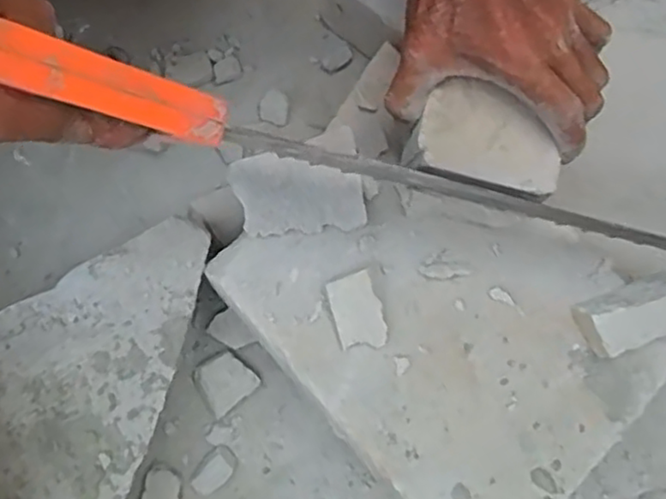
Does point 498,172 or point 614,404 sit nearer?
point 498,172

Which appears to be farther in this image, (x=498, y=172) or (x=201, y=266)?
(x=201, y=266)

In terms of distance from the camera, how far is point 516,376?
440mm

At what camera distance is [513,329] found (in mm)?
442

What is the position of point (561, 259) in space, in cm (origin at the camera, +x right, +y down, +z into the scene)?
(14.6, 0.3, 45.7)

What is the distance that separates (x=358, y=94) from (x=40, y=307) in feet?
0.815

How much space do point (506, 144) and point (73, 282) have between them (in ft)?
0.913

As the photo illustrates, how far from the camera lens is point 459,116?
1.254 feet

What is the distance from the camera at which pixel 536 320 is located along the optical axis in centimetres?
44.6

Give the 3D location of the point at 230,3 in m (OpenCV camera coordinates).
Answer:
(-0.086, -0.205, 0.530)

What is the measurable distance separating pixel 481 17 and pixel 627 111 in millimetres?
264

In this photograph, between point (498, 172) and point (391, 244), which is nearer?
point (498, 172)

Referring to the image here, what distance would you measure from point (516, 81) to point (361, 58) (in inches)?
8.07

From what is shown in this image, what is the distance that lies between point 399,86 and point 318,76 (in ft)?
0.538

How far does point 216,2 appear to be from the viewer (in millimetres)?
527

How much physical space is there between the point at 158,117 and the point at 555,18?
0.219 meters

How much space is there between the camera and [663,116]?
56.0cm

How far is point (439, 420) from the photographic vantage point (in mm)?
427

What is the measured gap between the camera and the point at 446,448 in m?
0.426

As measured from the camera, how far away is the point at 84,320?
1.387 ft

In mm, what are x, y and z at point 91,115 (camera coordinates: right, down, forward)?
(-99, -55, 263)
